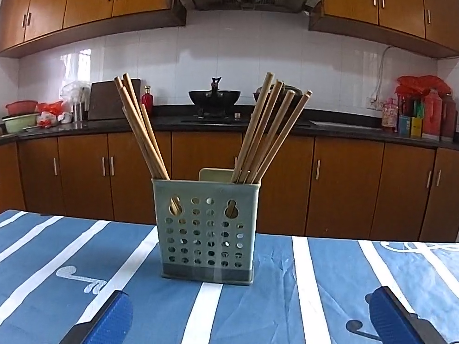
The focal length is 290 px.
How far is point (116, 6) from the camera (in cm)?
127.6
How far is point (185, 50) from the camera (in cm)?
172.1
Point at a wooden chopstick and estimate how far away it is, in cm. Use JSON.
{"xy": [289, 126], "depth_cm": 27.3}
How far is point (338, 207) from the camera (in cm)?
153.2
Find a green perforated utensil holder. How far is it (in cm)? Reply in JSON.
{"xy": [207, 233], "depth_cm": 34.5}
